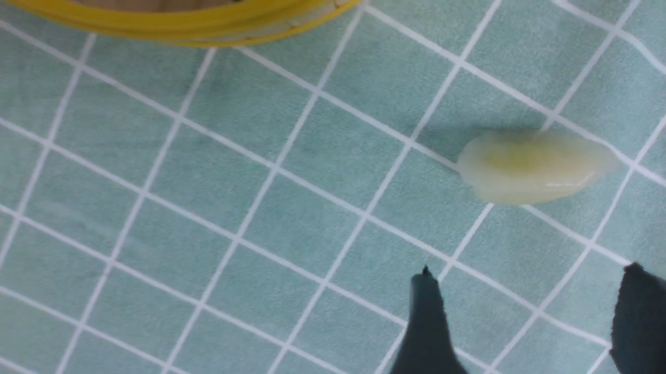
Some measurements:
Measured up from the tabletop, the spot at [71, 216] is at 0.0 in.
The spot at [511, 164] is 0.7 in above the tabletop.
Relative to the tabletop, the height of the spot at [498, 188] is 0.6 in.
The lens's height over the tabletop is 8.5 in.
